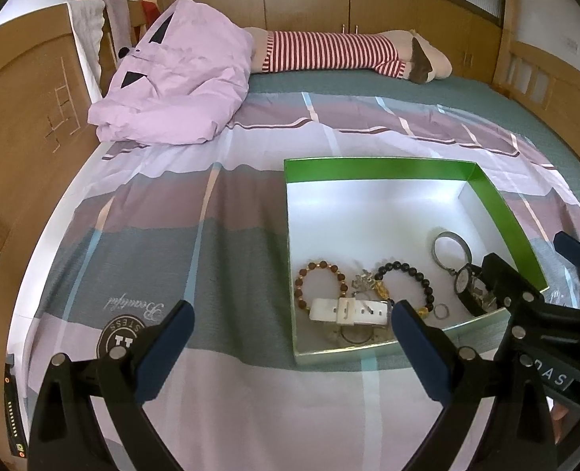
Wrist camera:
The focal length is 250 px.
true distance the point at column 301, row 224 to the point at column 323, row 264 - 6.2 cm
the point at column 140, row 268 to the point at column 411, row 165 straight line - 36.1 cm
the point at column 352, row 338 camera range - 19.4 cm
